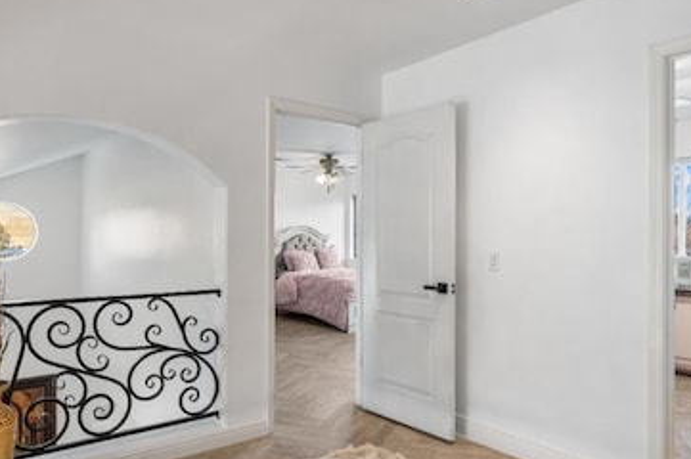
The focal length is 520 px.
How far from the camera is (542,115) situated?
9.78 feet

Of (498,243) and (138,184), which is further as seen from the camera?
(138,184)

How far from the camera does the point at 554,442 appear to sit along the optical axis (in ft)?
9.54

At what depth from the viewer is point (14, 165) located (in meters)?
5.93

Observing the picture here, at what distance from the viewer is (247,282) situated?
3189 mm

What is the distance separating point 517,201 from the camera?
10.2 ft

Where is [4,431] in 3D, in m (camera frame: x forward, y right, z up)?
(2.15, -1.45, -0.86)

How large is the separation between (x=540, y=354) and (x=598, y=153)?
113 centimetres

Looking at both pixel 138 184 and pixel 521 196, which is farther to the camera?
pixel 138 184

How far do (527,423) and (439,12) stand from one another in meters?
2.36

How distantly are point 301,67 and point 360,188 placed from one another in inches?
38.6

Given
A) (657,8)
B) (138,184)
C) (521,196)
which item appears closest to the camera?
(657,8)

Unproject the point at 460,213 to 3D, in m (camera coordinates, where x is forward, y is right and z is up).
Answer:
(3.42, 0.73, 0.11)

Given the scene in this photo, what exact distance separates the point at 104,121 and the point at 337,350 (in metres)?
3.95

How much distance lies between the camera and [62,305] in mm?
2759

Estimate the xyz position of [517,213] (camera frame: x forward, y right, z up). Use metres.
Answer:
(3.11, 1.00, 0.10)

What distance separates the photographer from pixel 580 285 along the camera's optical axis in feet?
9.20

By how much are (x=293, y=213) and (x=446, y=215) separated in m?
6.43

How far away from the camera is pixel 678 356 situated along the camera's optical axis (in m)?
4.99

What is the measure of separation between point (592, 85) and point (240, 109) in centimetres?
196

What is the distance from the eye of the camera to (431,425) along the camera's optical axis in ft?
11.0

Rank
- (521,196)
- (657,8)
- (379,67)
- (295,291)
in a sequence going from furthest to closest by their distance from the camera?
1. (295,291)
2. (379,67)
3. (521,196)
4. (657,8)

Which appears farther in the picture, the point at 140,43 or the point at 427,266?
the point at 427,266
